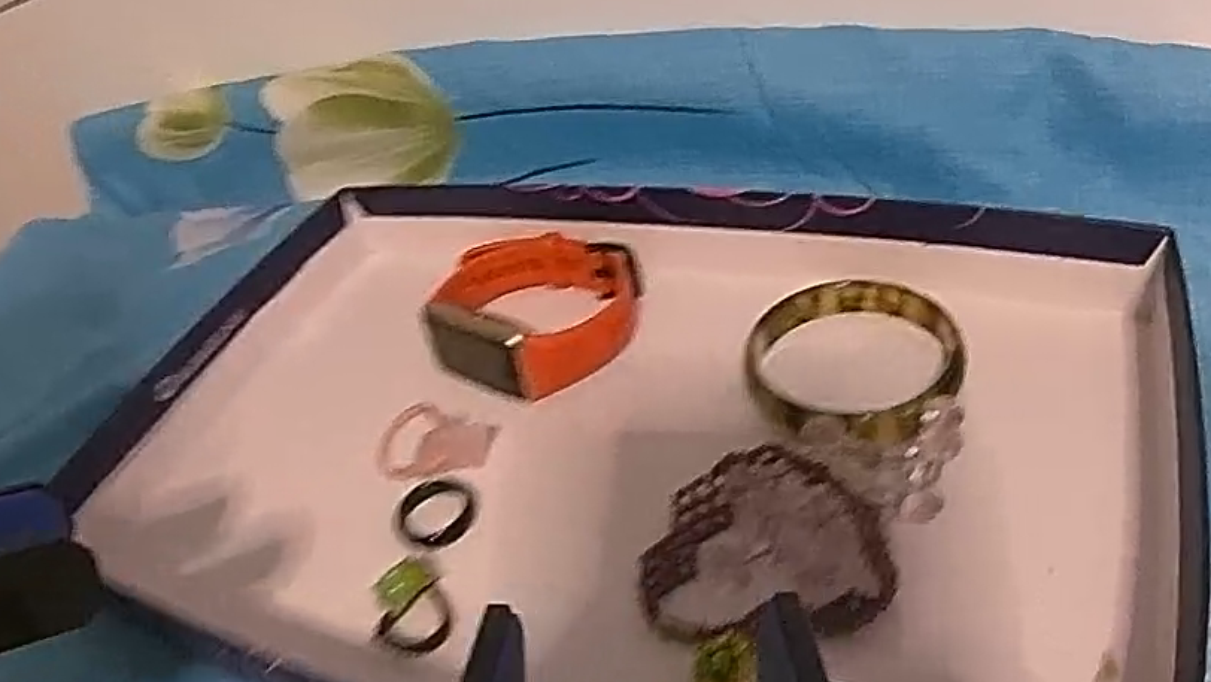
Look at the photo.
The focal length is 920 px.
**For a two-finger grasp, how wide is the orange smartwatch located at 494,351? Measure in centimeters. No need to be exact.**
About 7 cm

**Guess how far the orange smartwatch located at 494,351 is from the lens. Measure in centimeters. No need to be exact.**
About 26 cm

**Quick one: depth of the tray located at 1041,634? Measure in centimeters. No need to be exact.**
About 18 cm

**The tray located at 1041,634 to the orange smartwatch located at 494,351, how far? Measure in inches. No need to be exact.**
About 6 in

